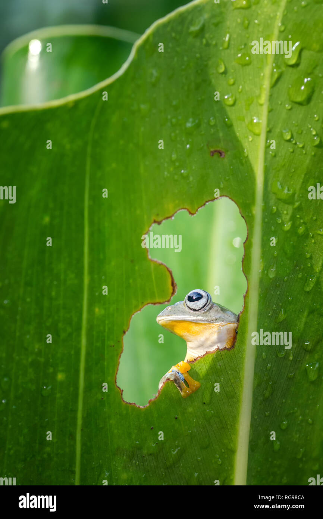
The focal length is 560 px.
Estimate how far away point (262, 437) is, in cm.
14.2
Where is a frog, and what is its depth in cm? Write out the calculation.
Position in the image: (196, 334)
Opposite edges: (181, 394), (210, 295)
Apparent size = √((210 - 181)² + (394 - 295)²) = 103 px
True size ≈ 3.1 cm
Distance from the camera = focal length · true size / apparent size = 560 · 3.1 / 103 = 16.9 cm
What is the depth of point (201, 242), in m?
0.174
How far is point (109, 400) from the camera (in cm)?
14.6
